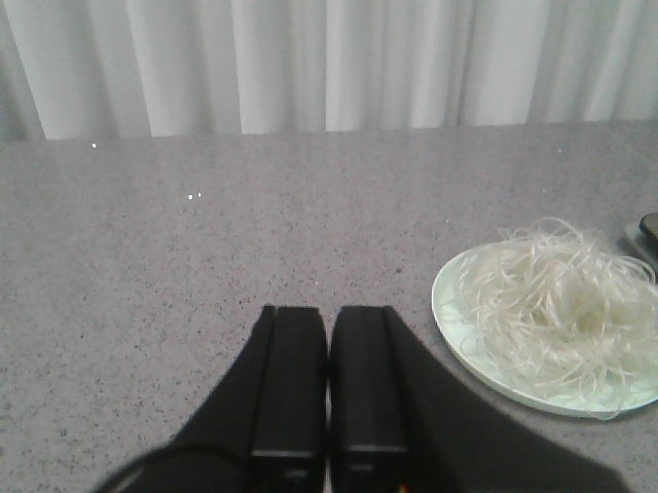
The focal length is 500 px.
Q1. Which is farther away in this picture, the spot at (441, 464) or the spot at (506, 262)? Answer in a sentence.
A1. I think the spot at (506, 262).

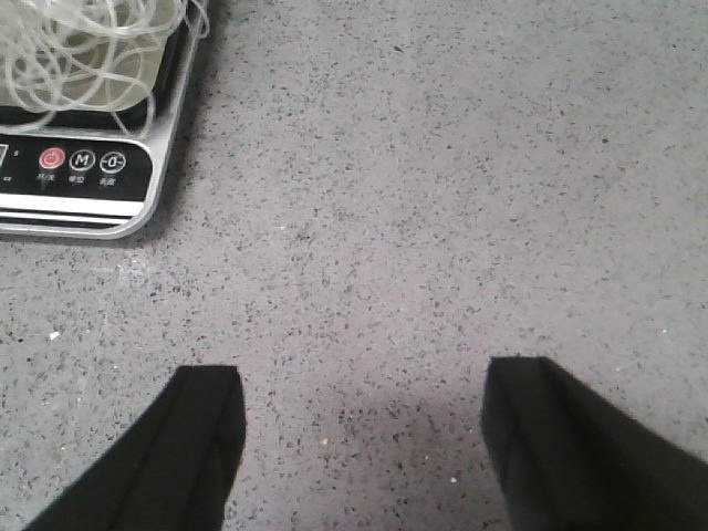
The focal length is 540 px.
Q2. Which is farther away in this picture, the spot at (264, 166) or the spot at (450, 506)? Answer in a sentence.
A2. I think the spot at (264, 166).

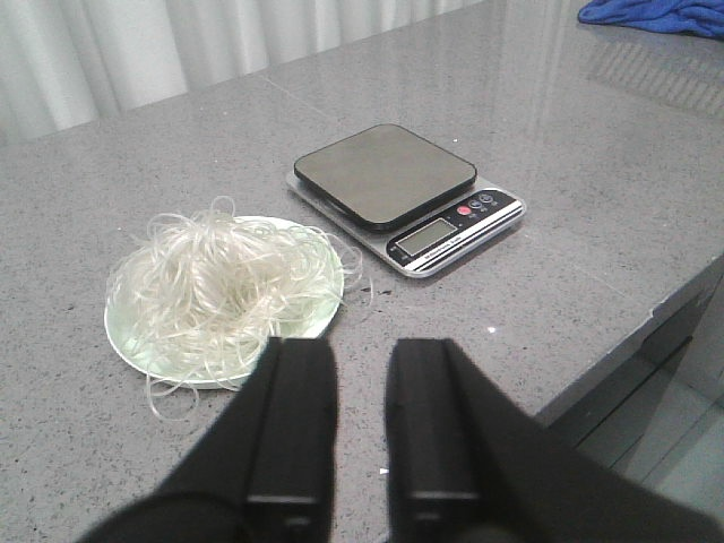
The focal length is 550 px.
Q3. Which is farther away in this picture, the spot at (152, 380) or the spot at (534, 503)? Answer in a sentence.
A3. I think the spot at (152, 380).

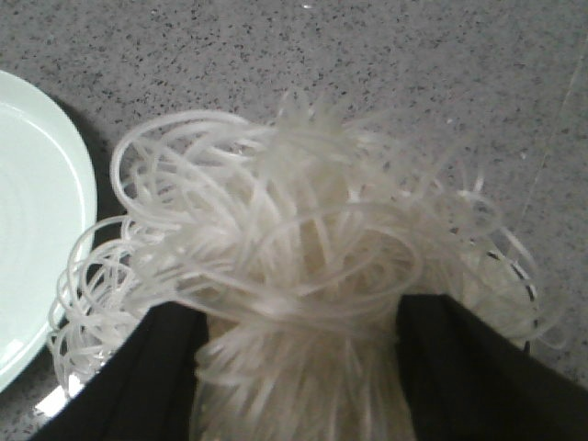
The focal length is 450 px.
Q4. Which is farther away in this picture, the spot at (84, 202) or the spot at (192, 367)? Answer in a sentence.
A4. I think the spot at (84, 202).

